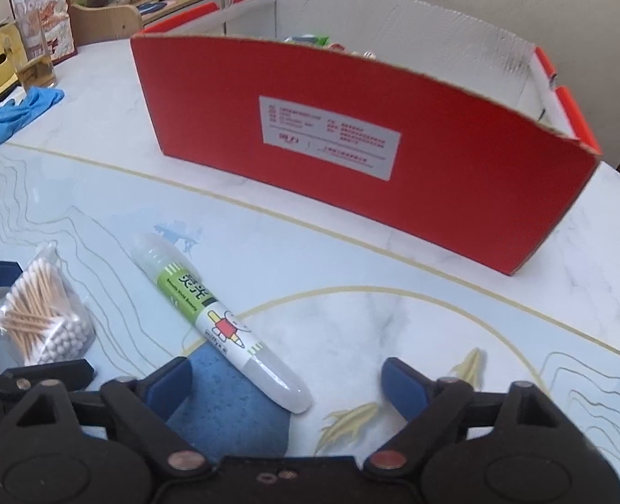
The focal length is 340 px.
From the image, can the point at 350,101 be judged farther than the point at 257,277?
No

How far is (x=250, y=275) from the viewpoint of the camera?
0.643 feet

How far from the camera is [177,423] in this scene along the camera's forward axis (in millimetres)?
143

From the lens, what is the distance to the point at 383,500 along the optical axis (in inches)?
1.74

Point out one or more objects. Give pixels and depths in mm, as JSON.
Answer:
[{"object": "blue glove", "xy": [15, 114], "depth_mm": 305}]

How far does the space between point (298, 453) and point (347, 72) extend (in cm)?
17.9

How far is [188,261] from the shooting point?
0.648ft

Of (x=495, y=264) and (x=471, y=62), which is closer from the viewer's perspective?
(x=495, y=264)

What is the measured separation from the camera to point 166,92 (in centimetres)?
20.2

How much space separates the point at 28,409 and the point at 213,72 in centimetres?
18.6

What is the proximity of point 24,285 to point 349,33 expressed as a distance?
0.365 m

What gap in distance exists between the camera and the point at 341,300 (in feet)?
0.620

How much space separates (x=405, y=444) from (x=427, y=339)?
0.125 metres

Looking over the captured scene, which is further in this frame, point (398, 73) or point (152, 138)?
point (152, 138)

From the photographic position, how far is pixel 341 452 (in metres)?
0.140

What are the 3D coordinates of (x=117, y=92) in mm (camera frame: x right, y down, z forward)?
(-233, -204, 344)

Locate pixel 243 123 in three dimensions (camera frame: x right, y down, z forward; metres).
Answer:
(-0.040, -0.081, 0.200)

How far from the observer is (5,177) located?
25.8 centimetres
